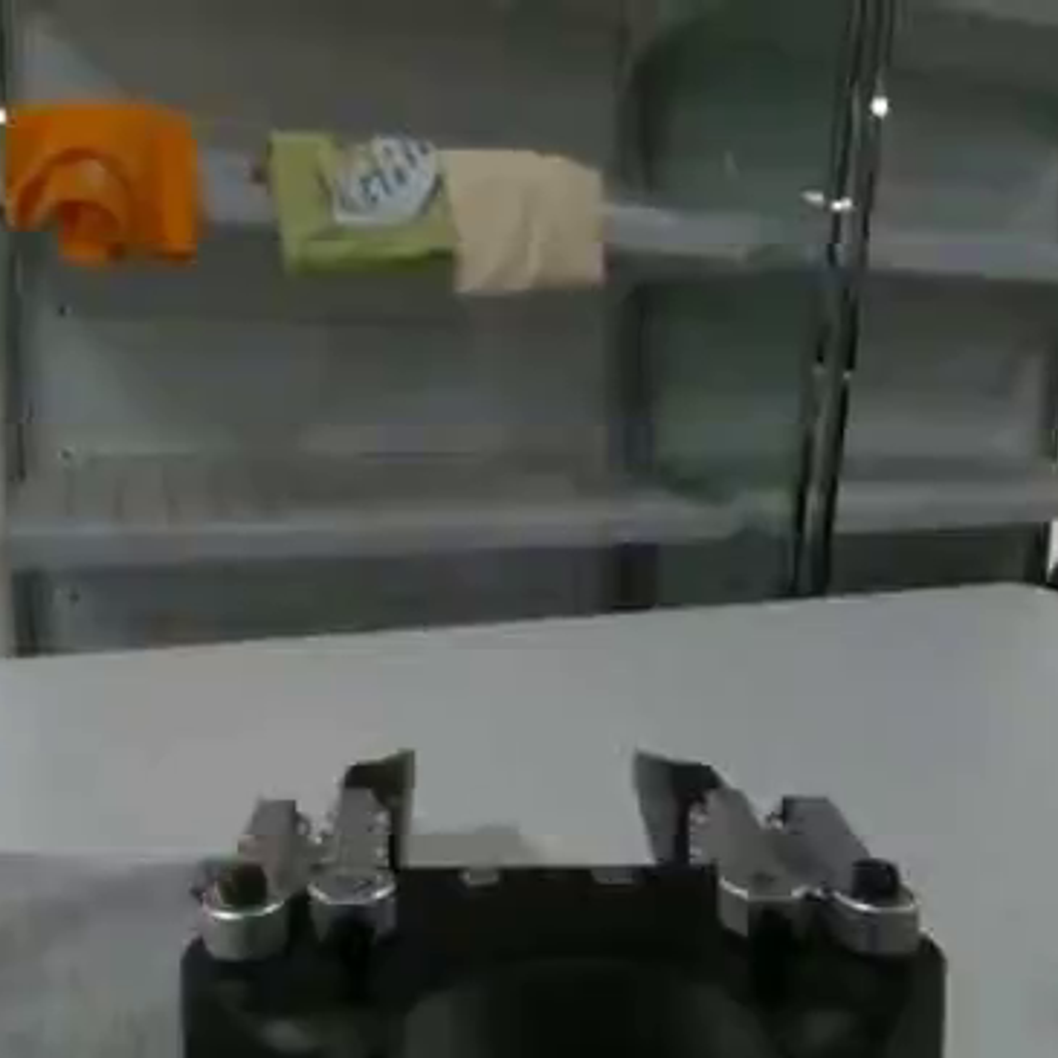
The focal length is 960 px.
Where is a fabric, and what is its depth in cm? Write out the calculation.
Position in the image: (100, 157)
Edges: (7, 184), (198, 184)
Span in the image = 198 - 7 = 191 px
Physical span: about 18.1 cm
Distance from the camera = focal length * physical span / span in the image = 960 * 18.1 / 191 = 91.0 cm
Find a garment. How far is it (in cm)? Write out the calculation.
Position in the image: (363, 213)
Edges: (276, 202), (447, 202)
Span in the image = 447 - 276 = 171 px
Physical span: about 18.7 cm
Distance from the camera = focal length * physical span / span in the image = 960 * 18.7 / 171 = 105.0 cm
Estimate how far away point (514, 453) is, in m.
1.555
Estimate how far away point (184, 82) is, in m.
1.314
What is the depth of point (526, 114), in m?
1.479
